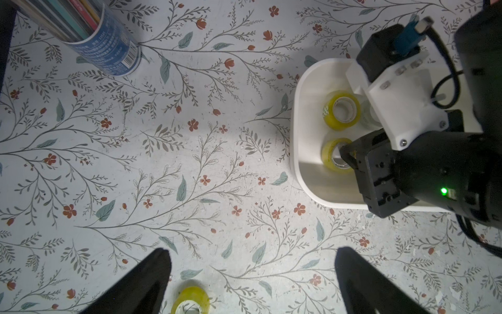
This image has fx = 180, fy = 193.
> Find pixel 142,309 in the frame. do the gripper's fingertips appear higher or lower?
The gripper's fingertips are higher in the frame.
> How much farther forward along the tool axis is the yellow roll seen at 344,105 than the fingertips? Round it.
Moving straight along its axis, the tool tip reaches the level of the yellow roll seen at 344,105 after 8 inches.
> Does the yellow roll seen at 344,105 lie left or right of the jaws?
From the hand's current position, the yellow roll seen at 344,105 is to the right.
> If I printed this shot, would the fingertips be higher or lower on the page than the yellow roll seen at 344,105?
The fingertips are lower in the shot.
